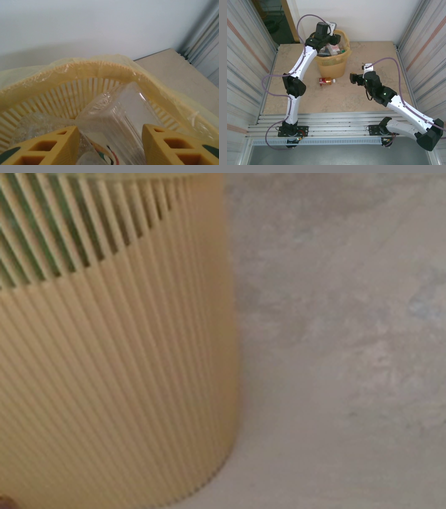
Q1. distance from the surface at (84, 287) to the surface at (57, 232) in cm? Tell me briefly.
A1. Just about 2.7 centimetres.

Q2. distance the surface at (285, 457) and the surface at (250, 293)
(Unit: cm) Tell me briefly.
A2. Approximately 14.9 centimetres.

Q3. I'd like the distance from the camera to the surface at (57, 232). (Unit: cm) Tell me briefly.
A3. Around 23.9 centimetres.

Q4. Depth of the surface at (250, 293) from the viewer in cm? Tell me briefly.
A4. About 50.7 centimetres from the camera.

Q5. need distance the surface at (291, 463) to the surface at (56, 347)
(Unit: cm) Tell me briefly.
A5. Estimated: 18.2 centimetres.

